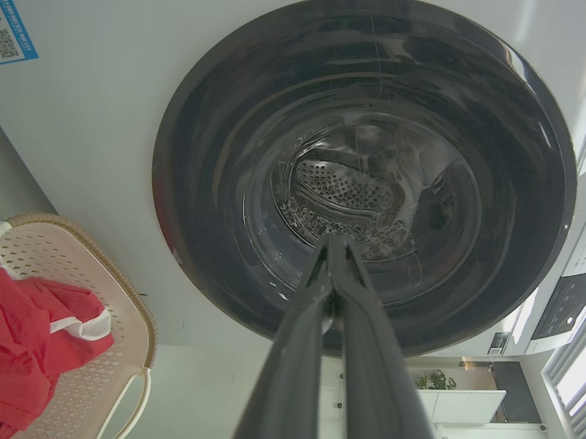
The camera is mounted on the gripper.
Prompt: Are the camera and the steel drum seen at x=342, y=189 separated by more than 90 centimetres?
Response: No.

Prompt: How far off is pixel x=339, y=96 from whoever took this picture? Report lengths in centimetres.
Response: 30.3 centimetres.

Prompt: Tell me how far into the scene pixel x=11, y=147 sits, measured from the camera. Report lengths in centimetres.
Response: 44.7 centimetres.

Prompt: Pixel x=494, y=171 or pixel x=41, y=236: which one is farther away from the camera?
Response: Pixel x=41, y=236.

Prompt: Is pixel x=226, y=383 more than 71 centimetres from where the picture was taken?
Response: Yes.

